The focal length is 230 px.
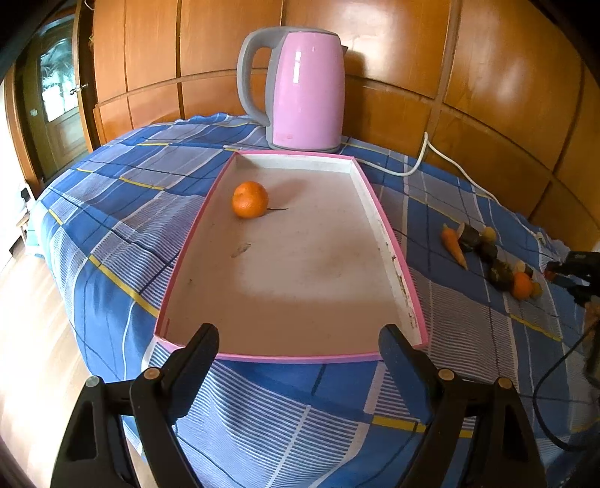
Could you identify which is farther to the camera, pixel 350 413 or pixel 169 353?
pixel 169 353

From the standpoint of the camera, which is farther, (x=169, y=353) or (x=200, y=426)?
(x=169, y=353)

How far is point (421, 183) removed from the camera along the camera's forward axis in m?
0.369

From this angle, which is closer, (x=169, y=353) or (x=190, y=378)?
(x=190, y=378)

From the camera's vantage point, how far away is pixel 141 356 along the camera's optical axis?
0.486 feet

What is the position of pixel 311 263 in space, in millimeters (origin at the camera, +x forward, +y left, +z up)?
(212, -12, -2)

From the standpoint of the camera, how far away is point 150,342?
15.3cm

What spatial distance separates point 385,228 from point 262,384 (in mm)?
180

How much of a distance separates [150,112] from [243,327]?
0.966m

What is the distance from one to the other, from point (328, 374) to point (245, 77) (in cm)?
40.9

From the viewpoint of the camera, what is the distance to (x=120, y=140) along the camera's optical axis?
0.519 m

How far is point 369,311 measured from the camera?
0.182 meters

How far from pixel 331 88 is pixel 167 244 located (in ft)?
1.121

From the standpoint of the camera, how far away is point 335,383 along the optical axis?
0.470 feet

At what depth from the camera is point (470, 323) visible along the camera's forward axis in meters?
0.181

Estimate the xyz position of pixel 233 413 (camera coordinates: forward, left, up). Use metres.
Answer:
(0.129, 0.044, -0.104)

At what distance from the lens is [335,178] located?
32.6 centimetres
